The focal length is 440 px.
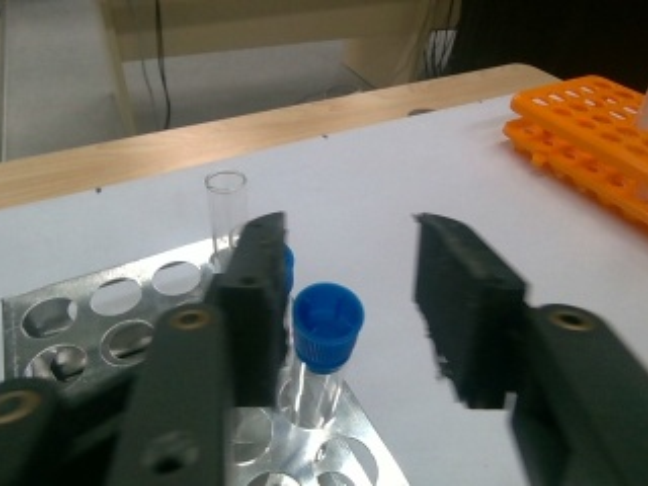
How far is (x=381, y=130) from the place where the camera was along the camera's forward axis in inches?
16.80

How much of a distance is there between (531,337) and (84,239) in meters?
0.29

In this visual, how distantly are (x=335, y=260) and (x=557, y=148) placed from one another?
0.23 meters

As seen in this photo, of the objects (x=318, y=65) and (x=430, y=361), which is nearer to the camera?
(x=430, y=361)

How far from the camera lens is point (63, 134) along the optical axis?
1.64 meters

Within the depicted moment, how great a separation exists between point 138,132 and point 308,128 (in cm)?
139.3

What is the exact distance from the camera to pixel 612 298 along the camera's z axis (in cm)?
28.9

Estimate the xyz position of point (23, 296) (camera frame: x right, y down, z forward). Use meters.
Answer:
(-0.114, 0.020, 0.161)

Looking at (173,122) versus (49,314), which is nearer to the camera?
(49,314)

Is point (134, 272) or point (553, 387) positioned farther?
point (134, 272)

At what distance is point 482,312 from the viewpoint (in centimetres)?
7.7

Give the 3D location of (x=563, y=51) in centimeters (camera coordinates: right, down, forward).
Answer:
(64.5, -51.6, 120.0)

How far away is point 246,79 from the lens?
205.1cm

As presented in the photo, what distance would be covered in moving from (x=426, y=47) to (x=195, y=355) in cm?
196.5

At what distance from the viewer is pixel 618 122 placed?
0.37 meters

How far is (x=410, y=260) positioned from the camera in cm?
29.9

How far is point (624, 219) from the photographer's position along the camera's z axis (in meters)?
0.35

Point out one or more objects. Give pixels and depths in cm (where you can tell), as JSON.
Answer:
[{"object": "blue-capped clear tube", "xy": [327, 327]}, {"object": "orange rack", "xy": [606, 152], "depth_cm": 33.8}, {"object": "uncapped clear tube", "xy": [225, 207]}]
